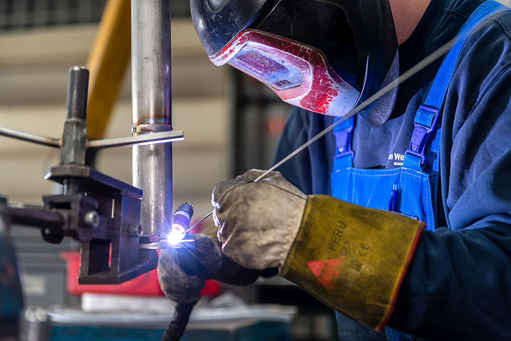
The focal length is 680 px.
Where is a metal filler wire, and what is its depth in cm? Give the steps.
Pixel: (356, 109)
Edge pixels: (184, 232), (458, 38)
Size in the image = sqrt((458 - 184)**2 + (232 - 38)**2) = 336 px
Actual size ~ 42.0 cm
Depth = focal length * actual size / size in the image = 680 * 42.0 / 336 = 85.0 cm
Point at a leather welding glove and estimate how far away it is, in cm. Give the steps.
Pixel: (317, 243)
Edge pixels: (213, 199), (401, 279)
Size in the image = sqrt((401 - 213)**2 + (279 - 199)**2) = 204 px
Actual size ~ 22.0 cm
Depth = focal length * actual size / size in the image = 680 * 22.0 / 204 = 73.3 cm
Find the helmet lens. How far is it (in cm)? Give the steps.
Pixel: (267, 68)
Edge pixels: (236, 55), (301, 83)
Size in the image = sqrt((301 - 236)**2 + (83 - 55)**2) = 71 px
Actual size ~ 9.4 cm
Depth = focal length * actual size / size in the image = 680 * 9.4 / 71 = 90.0 cm
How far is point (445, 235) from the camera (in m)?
0.729
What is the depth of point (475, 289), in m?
0.706
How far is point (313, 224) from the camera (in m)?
0.730
